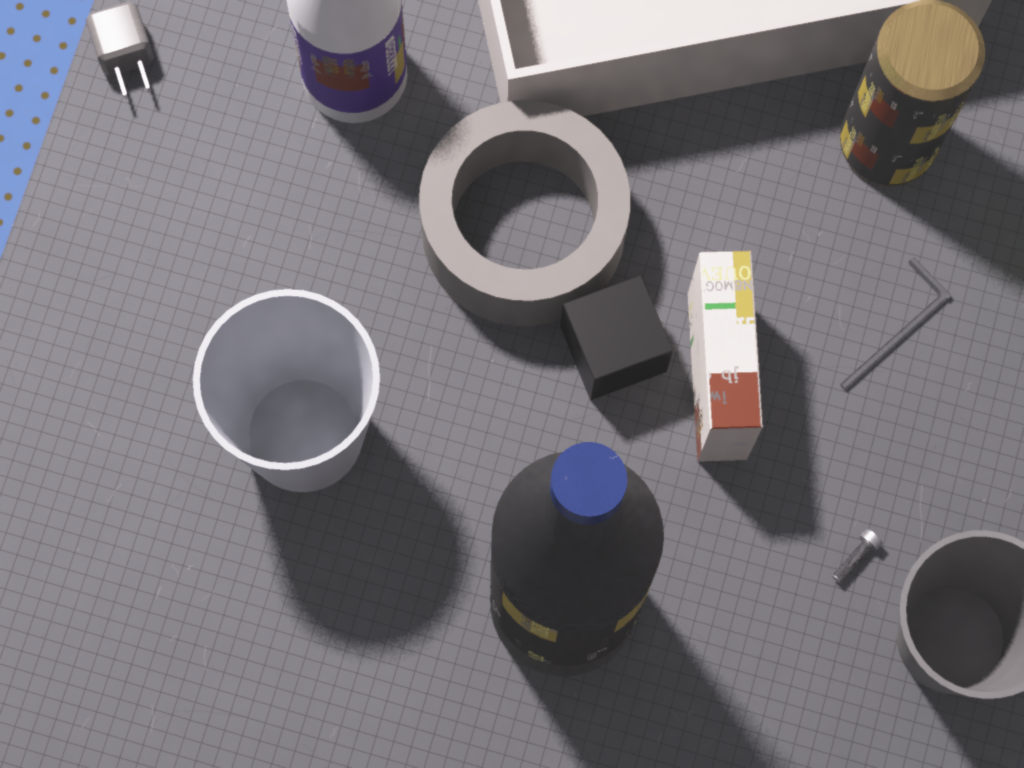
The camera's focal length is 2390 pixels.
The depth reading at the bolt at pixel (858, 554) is 4.0 feet.
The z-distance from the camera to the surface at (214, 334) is 3.8 feet.
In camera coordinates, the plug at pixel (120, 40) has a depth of 4.2 feet.
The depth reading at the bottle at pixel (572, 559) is 3.3 feet.
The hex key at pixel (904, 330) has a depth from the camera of 4.2 feet.
